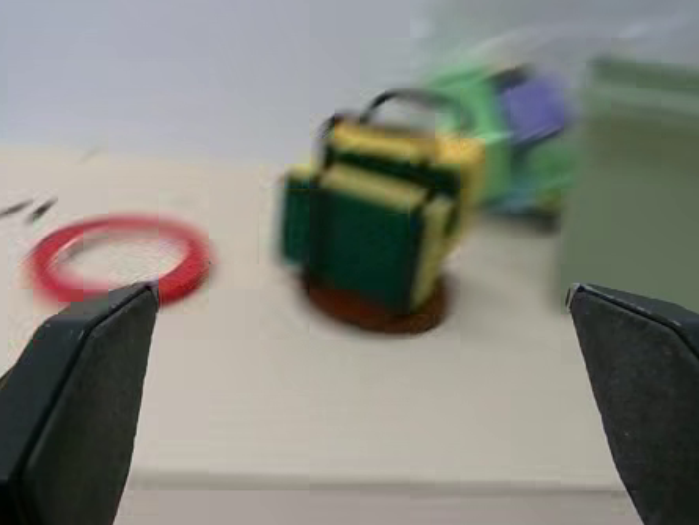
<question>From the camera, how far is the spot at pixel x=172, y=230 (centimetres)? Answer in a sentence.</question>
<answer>The spot at pixel x=172, y=230 appears at a camera distance of 44.5cm.</answer>
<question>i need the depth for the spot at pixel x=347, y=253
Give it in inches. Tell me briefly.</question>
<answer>The depth of the spot at pixel x=347, y=253 is 15.0in.</answer>
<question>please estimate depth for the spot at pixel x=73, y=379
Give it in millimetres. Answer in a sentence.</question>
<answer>Relative to the camera, the spot at pixel x=73, y=379 sits at a depth of 68mm.</answer>
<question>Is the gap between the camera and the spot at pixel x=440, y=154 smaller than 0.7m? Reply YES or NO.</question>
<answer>YES.</answer>
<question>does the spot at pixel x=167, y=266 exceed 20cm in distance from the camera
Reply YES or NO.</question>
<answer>YES.</answer>
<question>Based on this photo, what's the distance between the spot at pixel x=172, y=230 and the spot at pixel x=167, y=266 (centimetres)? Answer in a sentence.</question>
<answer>The spot at pixel x=167, y=266 lies at a distance from the spot at pixel x=172, y=230 of about 5.1cm.</answer>
